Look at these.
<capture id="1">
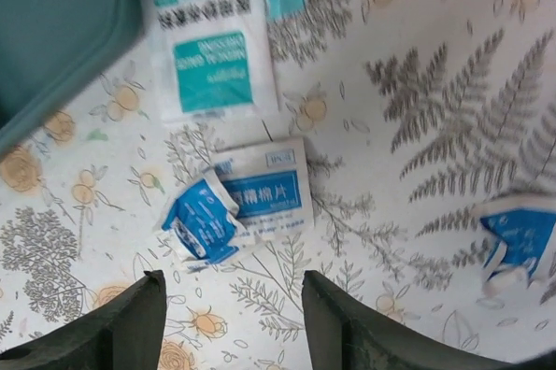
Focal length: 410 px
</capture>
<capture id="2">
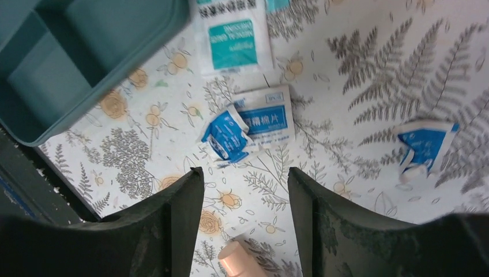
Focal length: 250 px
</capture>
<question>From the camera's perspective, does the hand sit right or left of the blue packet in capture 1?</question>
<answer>left</answer>
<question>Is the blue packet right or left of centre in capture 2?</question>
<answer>right</answer>
